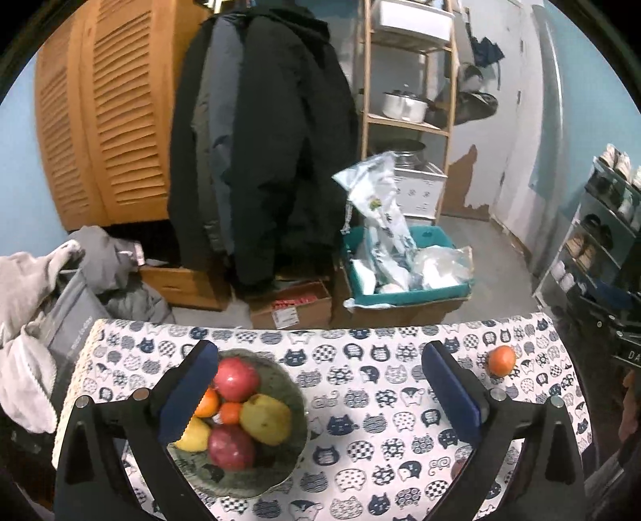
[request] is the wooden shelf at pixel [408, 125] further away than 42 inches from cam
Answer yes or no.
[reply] No
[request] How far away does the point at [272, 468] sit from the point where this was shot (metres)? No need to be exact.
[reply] Roughly 0.27 metres
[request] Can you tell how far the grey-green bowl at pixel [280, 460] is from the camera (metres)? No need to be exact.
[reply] Roughly 0.28 metres
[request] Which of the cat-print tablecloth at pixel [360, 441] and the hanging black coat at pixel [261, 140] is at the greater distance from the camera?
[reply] The hanging black coat
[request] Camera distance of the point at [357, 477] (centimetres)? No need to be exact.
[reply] Roughly 24 centimetres
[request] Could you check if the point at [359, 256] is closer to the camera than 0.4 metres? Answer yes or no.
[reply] No
